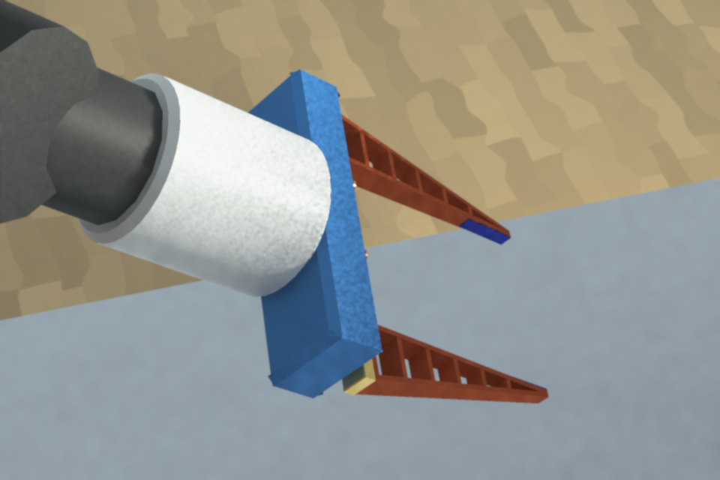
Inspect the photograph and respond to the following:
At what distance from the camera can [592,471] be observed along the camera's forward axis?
3.215 feet

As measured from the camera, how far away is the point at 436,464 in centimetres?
98.2

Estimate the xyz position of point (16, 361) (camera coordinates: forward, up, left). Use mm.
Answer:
(1039, -80, 227)

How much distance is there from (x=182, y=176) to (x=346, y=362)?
0.095m

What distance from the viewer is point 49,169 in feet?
1.734

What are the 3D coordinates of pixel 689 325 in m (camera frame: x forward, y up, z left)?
(1.075, -0.058, -0.225)

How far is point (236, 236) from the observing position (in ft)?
1.867

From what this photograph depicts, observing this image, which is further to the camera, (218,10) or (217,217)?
(218,10)

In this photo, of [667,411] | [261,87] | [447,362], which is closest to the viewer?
[447,362]

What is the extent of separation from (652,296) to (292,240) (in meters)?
0.563

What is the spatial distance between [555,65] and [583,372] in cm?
172.4

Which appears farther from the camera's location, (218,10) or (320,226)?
(218,10)

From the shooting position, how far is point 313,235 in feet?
1.921

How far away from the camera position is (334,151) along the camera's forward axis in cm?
62.8

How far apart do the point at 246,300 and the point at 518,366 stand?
0.632 feet

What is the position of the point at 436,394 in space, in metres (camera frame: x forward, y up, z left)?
(0.629, -0.062, -0.030)

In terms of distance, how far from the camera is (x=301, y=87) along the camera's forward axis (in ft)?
2.087

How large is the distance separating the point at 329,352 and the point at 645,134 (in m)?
2.067

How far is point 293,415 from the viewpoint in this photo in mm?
1009

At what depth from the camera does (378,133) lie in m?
2.565

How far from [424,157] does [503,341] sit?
1.475 m

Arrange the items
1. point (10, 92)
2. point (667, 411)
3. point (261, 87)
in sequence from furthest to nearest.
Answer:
point (261, 87) → point (667, 411) → point (10, 92)
